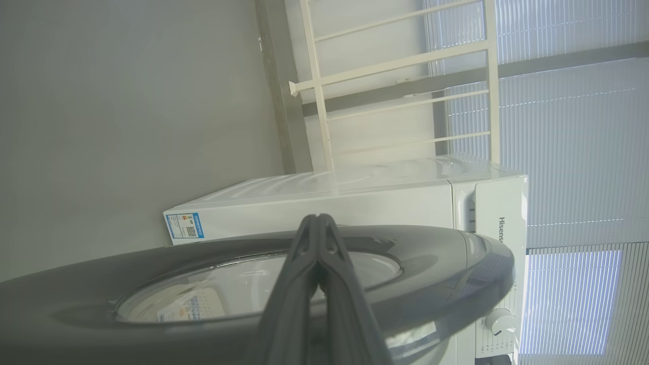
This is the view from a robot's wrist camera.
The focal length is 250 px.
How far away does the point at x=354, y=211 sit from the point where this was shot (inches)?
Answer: 16.8
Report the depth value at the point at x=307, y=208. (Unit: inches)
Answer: 18.1
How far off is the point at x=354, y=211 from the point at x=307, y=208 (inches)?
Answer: 3.5
